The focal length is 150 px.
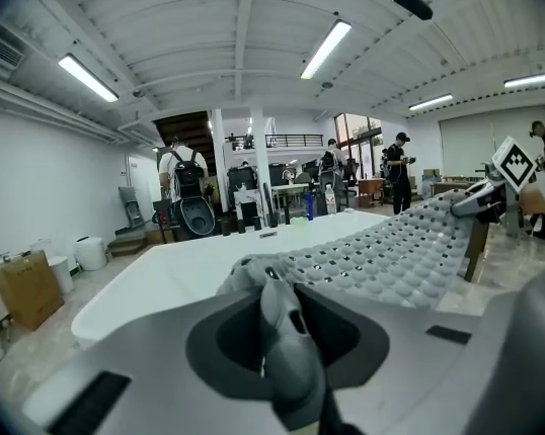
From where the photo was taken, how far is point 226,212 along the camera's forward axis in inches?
124.04

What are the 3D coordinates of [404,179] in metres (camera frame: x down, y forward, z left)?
(-0.679, 2.167, -2.381)

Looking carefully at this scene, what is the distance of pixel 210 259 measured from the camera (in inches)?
33.16

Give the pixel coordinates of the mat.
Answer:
(400, 254)

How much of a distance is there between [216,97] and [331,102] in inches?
104.11

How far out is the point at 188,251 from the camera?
824mm

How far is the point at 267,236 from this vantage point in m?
0.92

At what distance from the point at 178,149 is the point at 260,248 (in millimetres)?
1519

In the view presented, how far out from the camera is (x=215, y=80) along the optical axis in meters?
2.03

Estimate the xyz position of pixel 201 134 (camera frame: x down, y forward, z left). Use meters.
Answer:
(-2.012, 3.251, 1.750)

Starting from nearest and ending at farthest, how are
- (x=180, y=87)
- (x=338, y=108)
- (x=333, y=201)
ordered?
(x=333, y=201), (x=180, y=87), (x=338, y=108)

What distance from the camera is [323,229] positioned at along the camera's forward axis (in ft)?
3.20

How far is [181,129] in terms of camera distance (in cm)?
304.5

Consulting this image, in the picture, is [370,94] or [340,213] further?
[370,94]

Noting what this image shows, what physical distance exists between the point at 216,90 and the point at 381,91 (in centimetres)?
361.0

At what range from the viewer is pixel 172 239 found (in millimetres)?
2591

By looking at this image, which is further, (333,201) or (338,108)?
(338,108)

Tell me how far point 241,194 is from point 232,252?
1.80 metres
